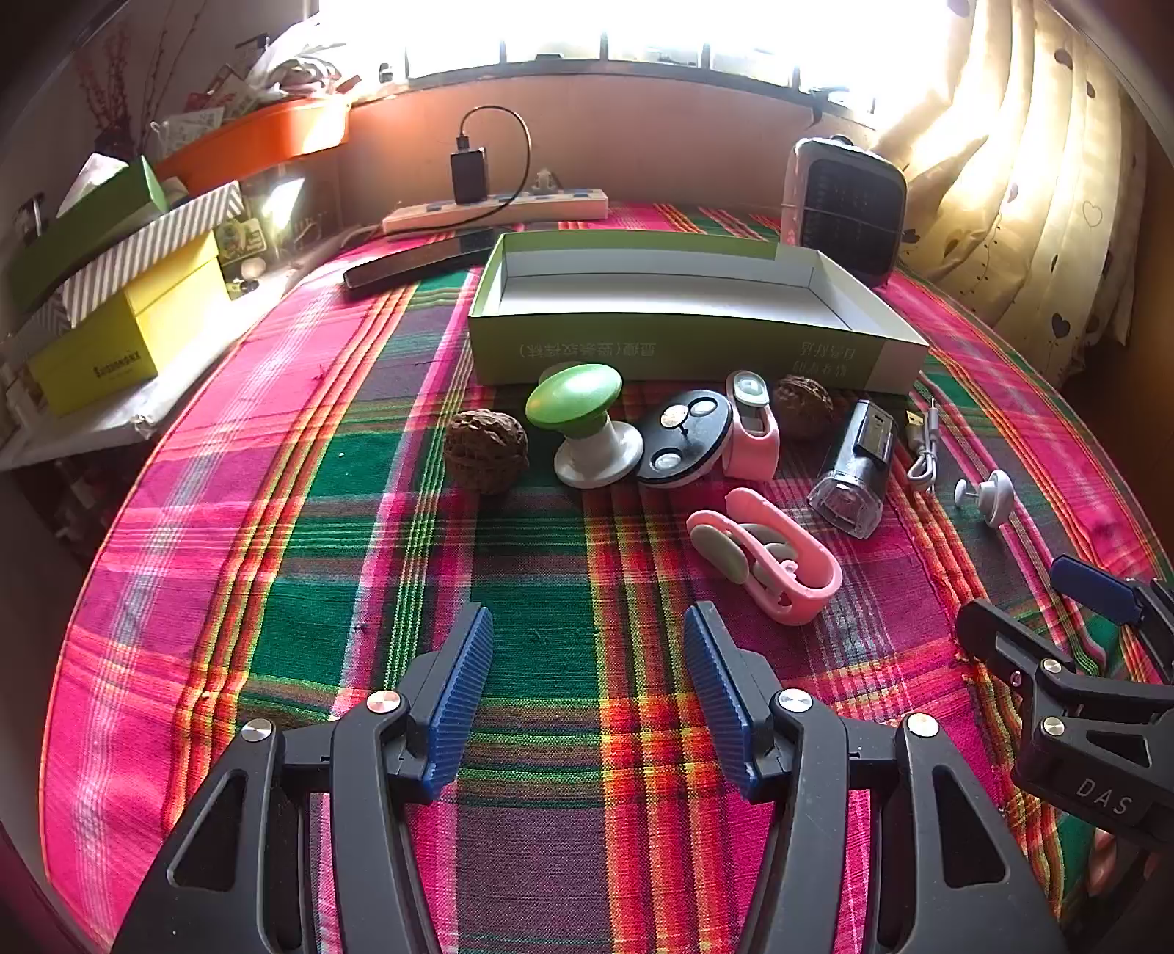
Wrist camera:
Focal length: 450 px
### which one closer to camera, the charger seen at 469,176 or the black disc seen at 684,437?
the black disc

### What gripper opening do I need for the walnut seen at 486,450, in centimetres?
3 cm

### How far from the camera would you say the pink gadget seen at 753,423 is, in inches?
6 in

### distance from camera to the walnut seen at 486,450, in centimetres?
14 cm

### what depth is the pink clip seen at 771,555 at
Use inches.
5 in

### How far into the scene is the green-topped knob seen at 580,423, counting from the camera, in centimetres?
14 cm

